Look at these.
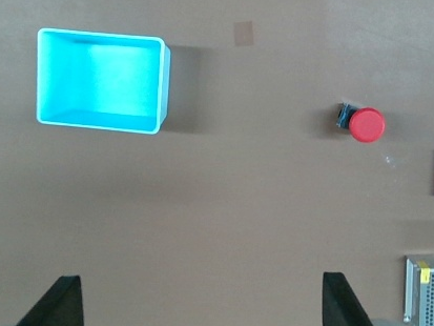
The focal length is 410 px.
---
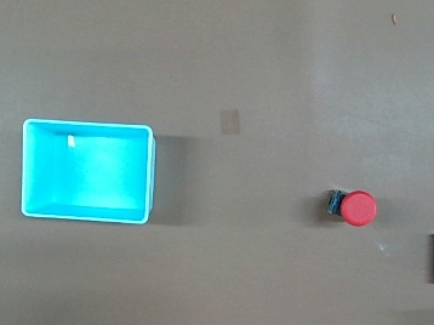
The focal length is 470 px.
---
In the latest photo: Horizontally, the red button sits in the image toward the right.
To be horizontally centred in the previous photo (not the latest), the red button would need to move left.
